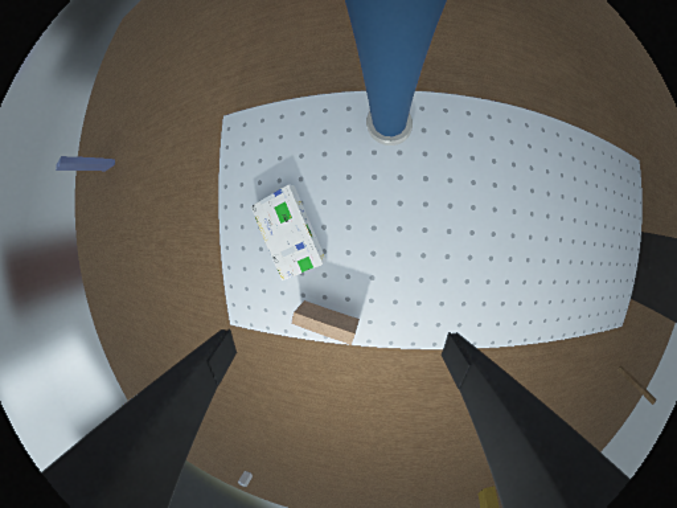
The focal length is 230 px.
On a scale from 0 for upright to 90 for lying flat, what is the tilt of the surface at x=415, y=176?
90°
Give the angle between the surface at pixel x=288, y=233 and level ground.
0°
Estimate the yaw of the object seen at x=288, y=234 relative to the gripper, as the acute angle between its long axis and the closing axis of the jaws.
66°
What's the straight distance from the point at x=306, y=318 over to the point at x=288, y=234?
167 millimetres
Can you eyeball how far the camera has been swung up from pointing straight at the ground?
16°
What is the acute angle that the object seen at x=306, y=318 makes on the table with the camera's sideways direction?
15°
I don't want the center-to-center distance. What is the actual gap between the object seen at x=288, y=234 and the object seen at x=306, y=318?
62 millimetres
